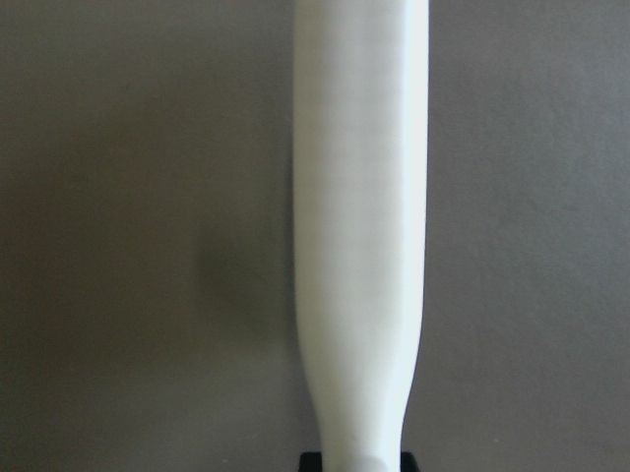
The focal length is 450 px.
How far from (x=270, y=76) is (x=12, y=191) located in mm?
136

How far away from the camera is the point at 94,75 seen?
0.21 m

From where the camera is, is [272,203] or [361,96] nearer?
[361,96]

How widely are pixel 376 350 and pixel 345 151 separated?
45 mm

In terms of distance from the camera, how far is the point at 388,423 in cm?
10.5

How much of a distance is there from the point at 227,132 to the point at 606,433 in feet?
0.73

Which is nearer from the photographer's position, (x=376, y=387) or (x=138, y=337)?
(x=376, y=387)

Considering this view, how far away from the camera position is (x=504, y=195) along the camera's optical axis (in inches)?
8.10

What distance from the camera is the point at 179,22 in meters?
0.21

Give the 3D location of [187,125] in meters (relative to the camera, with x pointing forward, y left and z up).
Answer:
(0.212, 0.060, 0.051)

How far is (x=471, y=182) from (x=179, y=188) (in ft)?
0.44

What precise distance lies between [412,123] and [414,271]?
0.03 metres

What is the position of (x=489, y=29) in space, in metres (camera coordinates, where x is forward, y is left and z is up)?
(0.203, -0.077, 0.091)

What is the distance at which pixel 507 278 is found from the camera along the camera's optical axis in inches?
8.16

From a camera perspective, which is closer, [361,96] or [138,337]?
[361,96]

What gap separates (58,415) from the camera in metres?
0.22

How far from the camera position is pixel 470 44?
20.4cm

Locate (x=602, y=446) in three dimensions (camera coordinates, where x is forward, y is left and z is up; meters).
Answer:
(0.208, -0.132, -0.098)

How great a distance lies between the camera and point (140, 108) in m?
0.21

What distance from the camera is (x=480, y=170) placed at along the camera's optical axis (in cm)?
20.6

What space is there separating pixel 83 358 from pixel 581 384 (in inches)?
9.24
